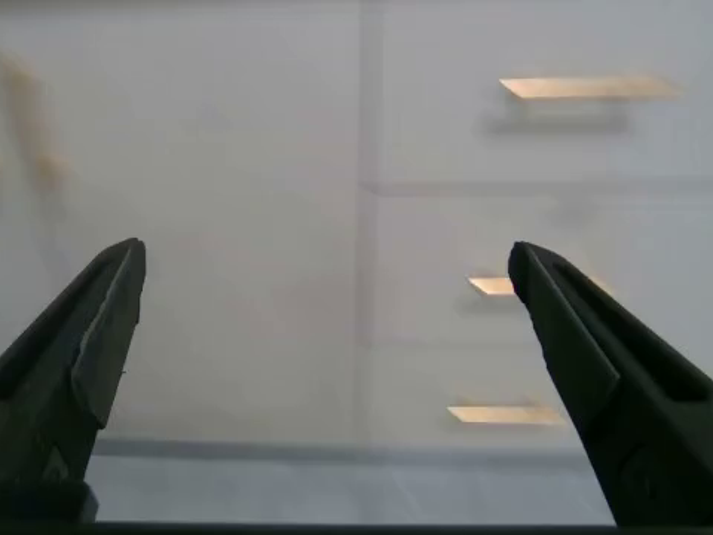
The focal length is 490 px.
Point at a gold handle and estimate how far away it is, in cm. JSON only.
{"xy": [621, 88], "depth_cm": 50.8}
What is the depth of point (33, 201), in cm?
63.4
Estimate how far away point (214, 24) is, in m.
0.508
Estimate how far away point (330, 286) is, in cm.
67.1
